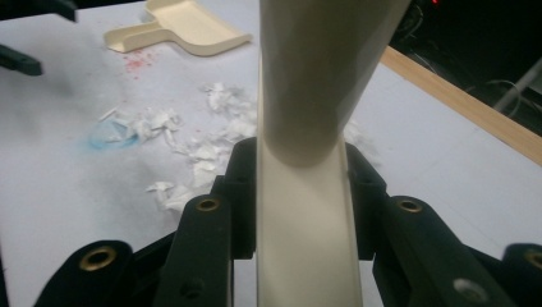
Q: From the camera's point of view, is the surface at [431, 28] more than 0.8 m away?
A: yes
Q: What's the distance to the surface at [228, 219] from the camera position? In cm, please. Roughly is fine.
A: 7 cm
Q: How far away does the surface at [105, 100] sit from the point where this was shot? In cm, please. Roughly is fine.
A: 32 cm
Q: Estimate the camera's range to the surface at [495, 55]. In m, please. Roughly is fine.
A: 1.36 m
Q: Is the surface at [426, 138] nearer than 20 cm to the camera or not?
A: no
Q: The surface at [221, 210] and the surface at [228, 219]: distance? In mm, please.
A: 4 mm
